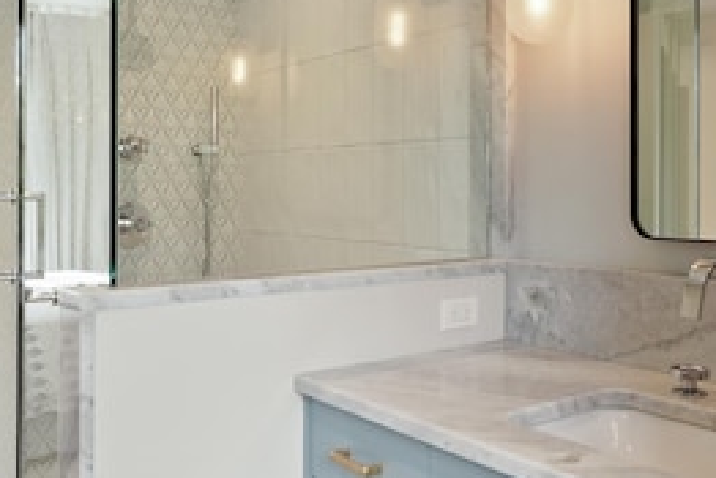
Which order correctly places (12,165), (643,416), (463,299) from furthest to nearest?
(12,165) → (463,299) → (643,416)

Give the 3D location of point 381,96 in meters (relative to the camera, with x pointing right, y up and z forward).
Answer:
(0.07, 0.38, 2.05)

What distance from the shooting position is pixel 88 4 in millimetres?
1685

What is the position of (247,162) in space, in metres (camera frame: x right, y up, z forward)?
(-0.27, 0.20, 2.01)

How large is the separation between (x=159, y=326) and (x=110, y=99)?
466 millimetres

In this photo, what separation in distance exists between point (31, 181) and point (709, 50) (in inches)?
65.1

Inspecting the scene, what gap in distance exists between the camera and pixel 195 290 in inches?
59.7

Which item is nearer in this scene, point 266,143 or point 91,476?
point 91,476

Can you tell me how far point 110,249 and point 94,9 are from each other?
528 millimetres

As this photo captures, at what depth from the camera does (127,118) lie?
64.1 inches

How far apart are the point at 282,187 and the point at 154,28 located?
0.51 metres

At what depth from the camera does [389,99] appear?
80.3 inches

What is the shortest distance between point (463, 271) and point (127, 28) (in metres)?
0.92

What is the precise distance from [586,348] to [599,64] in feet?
2.09

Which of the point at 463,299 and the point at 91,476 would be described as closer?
the point at 91,476

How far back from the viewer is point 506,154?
1.97m

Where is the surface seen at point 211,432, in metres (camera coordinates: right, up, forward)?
(-0.27, -0.36, 1.55)

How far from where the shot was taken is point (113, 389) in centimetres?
146

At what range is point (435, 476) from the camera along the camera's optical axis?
132 cm

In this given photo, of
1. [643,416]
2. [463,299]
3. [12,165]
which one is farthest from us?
[12,165]

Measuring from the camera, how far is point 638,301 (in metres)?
1.61

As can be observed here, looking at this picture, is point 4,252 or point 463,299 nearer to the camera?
point 463,299

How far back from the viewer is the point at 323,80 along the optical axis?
6.87ft
